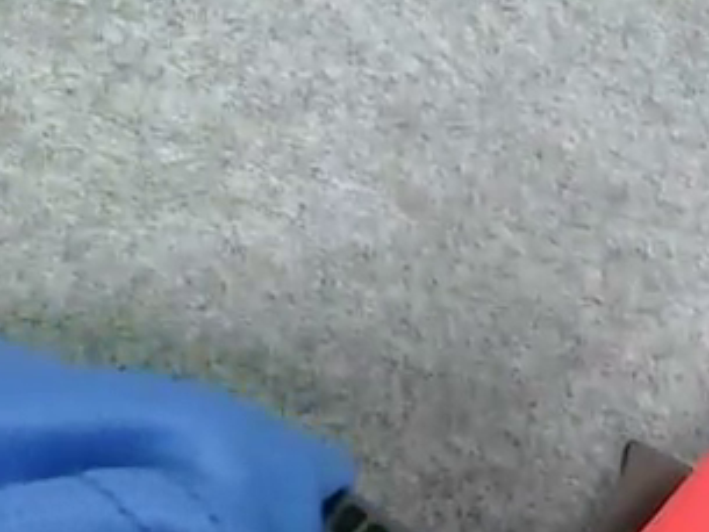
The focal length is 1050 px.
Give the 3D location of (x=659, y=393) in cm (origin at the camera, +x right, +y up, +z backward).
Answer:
(9.3, -3.9, -32.7)

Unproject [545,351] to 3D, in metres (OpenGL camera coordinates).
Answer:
(0.057, -0.026, -0.319)

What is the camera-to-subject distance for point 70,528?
0.112m

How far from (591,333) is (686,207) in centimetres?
6.1

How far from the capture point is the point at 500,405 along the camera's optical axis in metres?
0.308

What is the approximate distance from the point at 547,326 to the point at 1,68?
176 millimetres

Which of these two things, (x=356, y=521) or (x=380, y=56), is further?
(x=380, y=56)

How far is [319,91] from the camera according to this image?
325mm

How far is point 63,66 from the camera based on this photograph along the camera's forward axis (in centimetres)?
30.1

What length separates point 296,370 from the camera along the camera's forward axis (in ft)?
0.956

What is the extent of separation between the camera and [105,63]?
1.001 ft

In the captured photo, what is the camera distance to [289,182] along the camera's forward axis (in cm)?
31.1

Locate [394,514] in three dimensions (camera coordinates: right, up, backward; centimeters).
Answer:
(1.1, -6.8, -28.6)

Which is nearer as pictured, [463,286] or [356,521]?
[356,521]

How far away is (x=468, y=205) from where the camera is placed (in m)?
0.328

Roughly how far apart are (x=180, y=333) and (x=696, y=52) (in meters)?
0.214

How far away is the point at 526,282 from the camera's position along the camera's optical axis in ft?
1.067

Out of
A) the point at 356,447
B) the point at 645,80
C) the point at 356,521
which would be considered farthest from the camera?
the point at 645,80

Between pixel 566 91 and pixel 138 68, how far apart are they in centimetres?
14.1

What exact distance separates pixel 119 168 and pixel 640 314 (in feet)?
0.545

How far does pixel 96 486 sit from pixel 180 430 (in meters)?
0.012

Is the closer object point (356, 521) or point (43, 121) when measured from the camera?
point (356, 521)

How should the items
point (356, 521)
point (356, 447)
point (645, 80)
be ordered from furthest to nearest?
point (645, 80) > point (356, 447) > point (356, 521)
